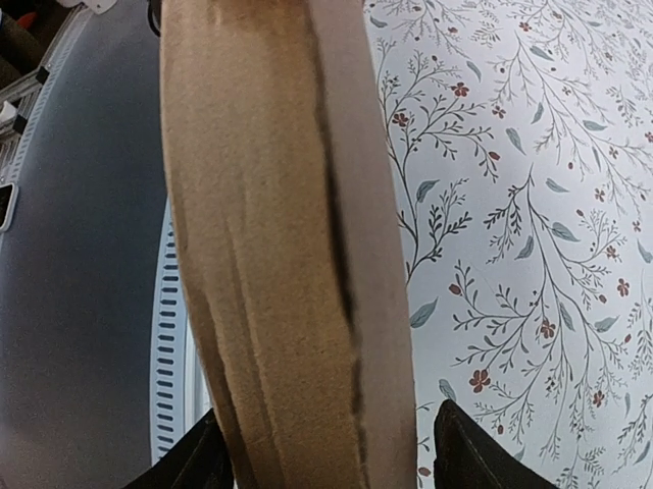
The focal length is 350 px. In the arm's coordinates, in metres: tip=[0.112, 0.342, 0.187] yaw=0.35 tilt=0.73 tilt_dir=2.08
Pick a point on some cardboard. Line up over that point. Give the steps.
Cardboard: at (280, 182)
Going straight down, the gripper lands at: (332, 421)
Error right in the picture: about -0.002 m
Error up in the picture: about 0.054 m
Picture right, in the arm's axes = (cos(yaw), sin(yaw)) = (cos(0.35), sin(0.35)) = (0.939, 0.343)
Picture up, in the arm's axes = (-sin(yaw), cos(yaw)) = (-0.343, 0.939)
Move = error right * picture right + error up * picture up = -0.002 * (0.939, 0.343) + 0.054 * (-0.343, 0.939) = (-0.020, 0.050) m
Target = tip + move = (0.112, 0.342) + (-0.020, 0.050) = (0.092, 0.392) m
Distance to move = sqrt((-0.020)^2 + 0.050^2) = 0.054 m
Lined up to begin with (within 0.02 m)? 0.054 >= 0.02, so no
